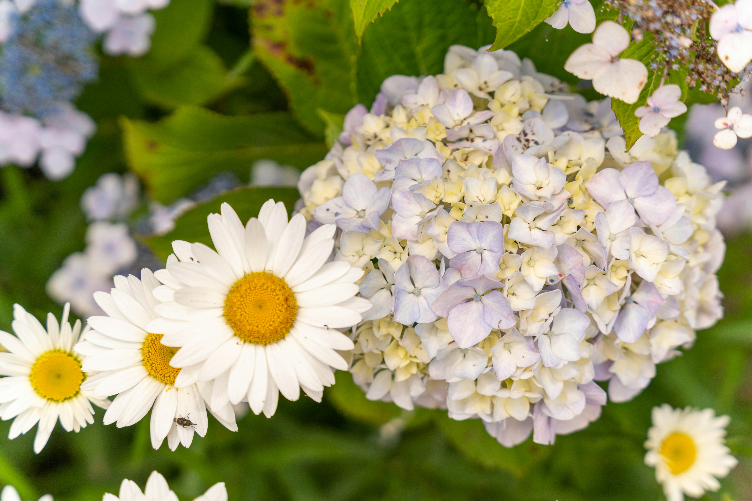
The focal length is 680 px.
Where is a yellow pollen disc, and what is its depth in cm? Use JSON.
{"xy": [260, 308], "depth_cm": 22.1}
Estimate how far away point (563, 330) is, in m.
0.221
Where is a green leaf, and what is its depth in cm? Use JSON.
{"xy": [211, 147], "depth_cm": 35.6}
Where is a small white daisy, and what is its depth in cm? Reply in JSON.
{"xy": [258, 308], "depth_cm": 22.0}
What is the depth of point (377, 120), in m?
0.247
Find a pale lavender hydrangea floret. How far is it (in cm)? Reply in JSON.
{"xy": [634, 191], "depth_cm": 22.4}
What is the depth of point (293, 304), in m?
0.222
